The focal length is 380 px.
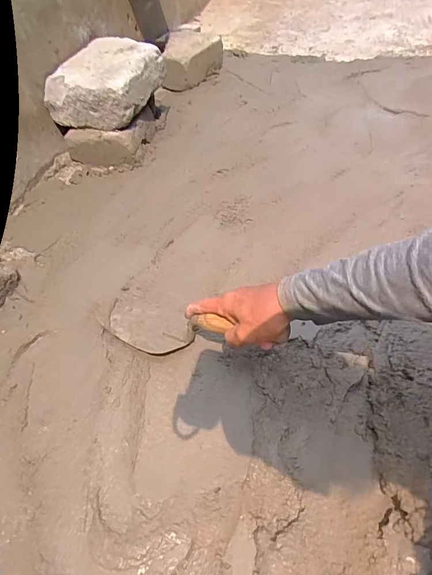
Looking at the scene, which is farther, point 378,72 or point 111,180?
point 378,72

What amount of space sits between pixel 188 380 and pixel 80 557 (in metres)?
0.220

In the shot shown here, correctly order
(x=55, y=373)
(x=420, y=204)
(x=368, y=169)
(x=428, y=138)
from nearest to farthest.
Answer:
(x=55, y=373) < (x=420, y=204) < (x=368, y=169) < (x=428, y=138)

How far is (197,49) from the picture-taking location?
1223 millimetres

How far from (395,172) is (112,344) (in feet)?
2.262

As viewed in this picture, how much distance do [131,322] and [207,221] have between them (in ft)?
0.912

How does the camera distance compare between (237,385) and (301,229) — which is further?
(301,229)

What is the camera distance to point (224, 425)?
1.549 ft

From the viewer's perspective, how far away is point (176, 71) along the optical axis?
1.186 meters

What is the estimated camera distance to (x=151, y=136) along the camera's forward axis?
96.8cm

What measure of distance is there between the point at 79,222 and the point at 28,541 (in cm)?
54.2

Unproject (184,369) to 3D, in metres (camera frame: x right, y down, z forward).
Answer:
(-0.044, 0.114, 0.529)

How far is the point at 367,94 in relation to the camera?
109.6 centimetres

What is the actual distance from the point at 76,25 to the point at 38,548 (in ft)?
3.680

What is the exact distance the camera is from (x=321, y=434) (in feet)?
1.532

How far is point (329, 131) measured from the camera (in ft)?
3.173

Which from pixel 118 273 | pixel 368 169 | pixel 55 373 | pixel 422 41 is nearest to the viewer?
pixel 55 373

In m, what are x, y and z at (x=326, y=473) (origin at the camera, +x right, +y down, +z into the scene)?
(0.127, 0.214, 0.437)

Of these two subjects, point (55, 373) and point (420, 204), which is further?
point (420, 204)

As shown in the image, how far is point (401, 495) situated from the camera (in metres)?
0.400

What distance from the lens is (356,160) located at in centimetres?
86.8

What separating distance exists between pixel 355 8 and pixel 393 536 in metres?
2.192

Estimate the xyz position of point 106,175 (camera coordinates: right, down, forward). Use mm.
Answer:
(-254, -262, 883)
